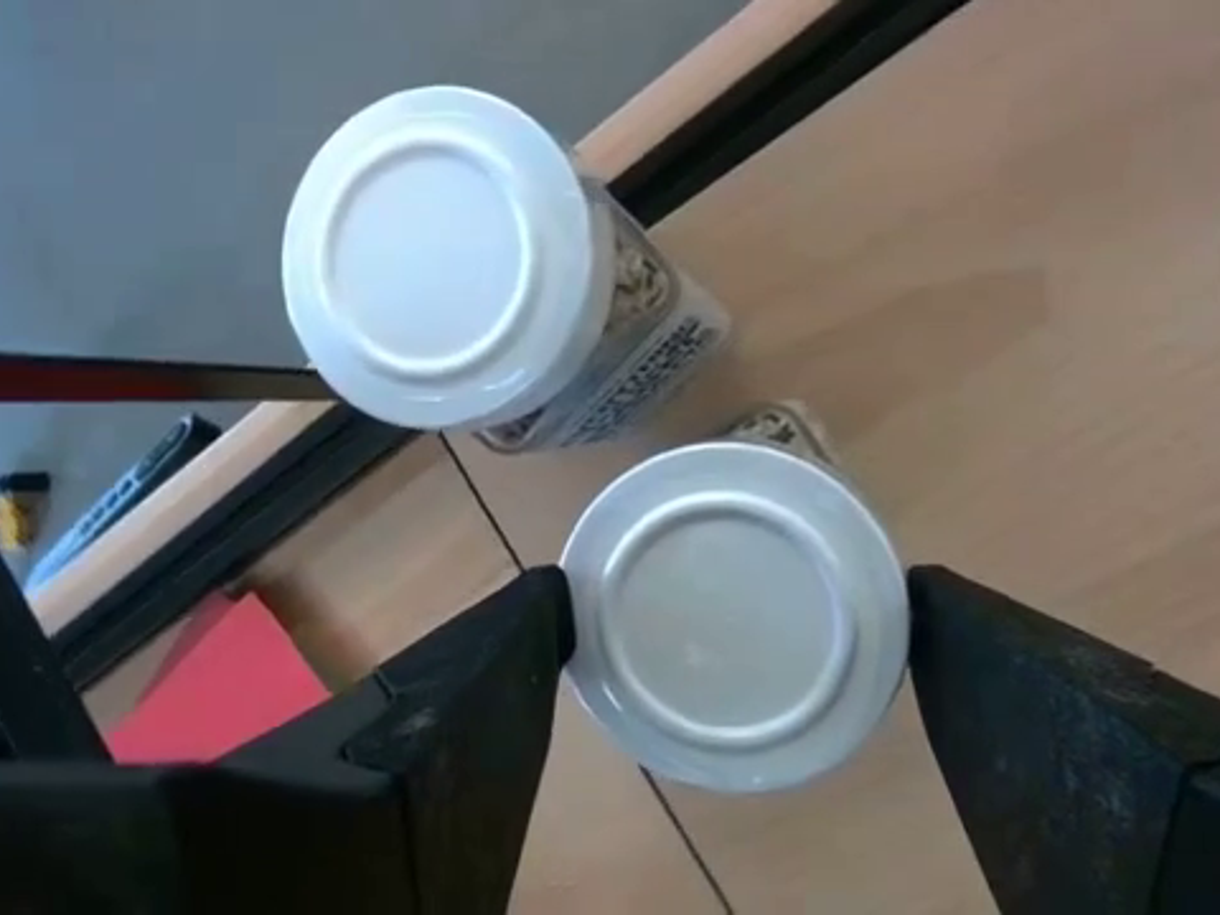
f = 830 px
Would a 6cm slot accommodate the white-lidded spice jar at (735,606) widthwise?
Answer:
yes
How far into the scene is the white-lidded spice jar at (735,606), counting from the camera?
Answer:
Around 4.0in.
